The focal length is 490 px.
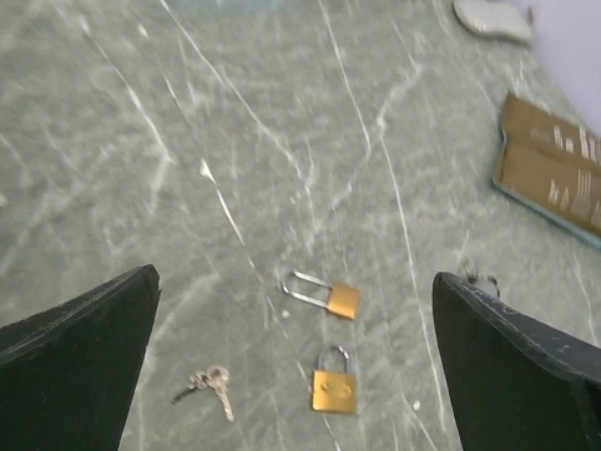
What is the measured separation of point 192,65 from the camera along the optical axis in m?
0.55

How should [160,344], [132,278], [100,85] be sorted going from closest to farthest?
[132,278] < [160,344] < [100,85]

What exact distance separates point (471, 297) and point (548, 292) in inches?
19.48

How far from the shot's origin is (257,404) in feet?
1.29

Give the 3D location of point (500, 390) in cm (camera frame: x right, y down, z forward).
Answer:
(3.9, 3.2, 9.4)

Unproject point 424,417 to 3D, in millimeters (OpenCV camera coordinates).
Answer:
(110, 171, 428)

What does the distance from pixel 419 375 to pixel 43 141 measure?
1.334 ft

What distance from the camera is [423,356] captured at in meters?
0.46

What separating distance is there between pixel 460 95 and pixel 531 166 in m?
0.15

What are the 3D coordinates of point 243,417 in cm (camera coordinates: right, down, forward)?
(-4.4, 15.1, 38.4)

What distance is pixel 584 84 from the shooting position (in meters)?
0.77

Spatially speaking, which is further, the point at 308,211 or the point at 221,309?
the point at 308,211

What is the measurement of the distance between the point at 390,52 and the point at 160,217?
0.41 metres

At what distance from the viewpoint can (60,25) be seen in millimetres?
520

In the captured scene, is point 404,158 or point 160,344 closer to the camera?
point 160,344

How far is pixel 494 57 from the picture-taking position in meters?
0.75

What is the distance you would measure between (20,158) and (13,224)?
2.62 inches

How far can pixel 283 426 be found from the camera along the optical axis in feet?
1.28

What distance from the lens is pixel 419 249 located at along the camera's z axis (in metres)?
0.52

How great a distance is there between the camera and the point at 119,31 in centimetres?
54.0

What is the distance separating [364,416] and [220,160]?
0.916 feet

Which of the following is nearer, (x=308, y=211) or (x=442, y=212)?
(x=308, y=211)

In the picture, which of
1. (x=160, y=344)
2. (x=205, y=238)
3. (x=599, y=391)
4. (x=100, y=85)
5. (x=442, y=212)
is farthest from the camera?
(x=442, y=212)
